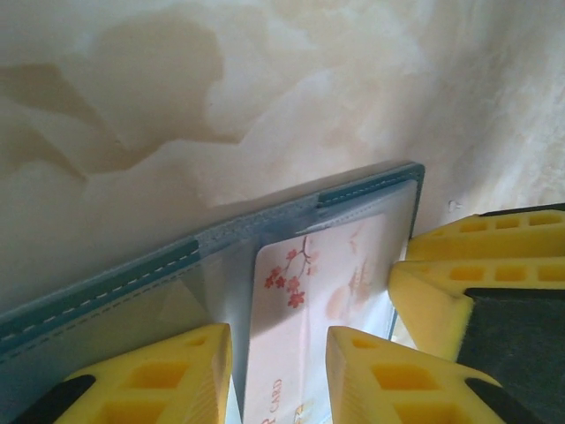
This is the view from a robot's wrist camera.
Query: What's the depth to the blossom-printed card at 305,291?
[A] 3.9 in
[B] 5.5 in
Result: [A]
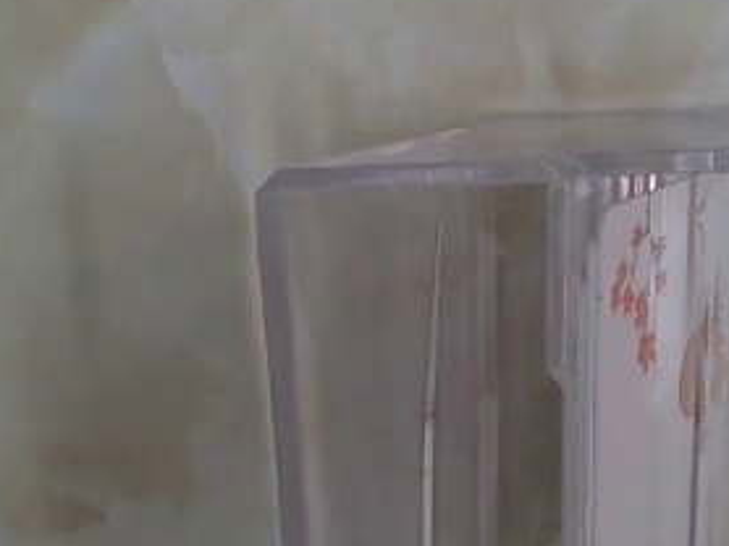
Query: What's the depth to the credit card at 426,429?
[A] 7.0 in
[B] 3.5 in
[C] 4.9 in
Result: [A]
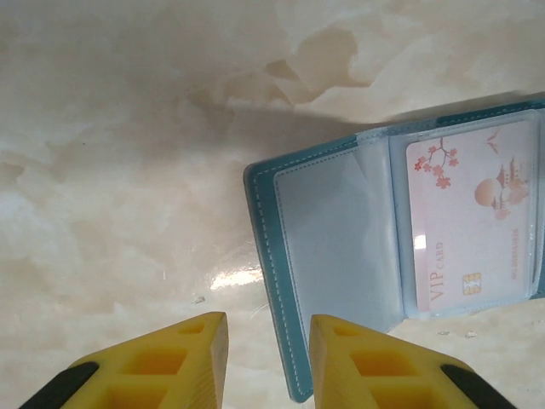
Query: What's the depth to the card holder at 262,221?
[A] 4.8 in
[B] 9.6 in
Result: [A]
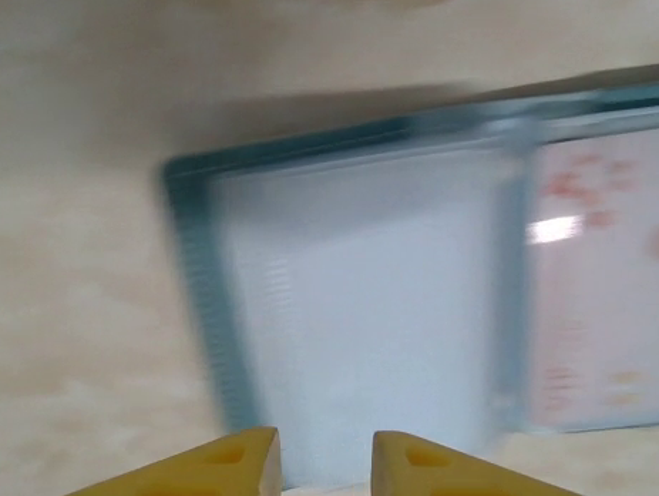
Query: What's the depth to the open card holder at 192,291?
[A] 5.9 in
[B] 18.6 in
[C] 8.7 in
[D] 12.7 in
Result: [A]
